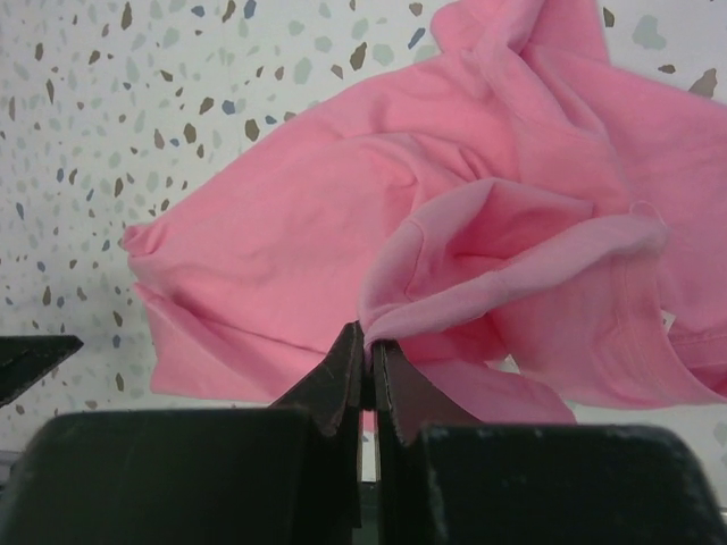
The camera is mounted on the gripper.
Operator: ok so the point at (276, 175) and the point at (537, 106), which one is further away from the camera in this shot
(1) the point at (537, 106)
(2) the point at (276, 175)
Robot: (2)
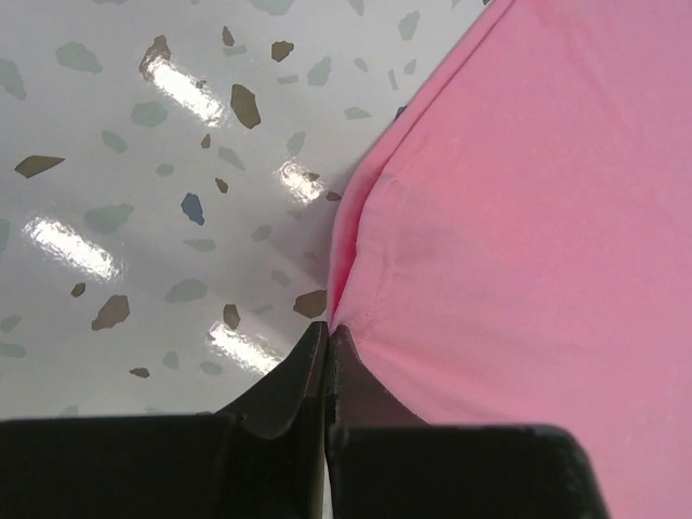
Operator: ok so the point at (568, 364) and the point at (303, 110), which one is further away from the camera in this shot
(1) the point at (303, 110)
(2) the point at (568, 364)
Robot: (2)
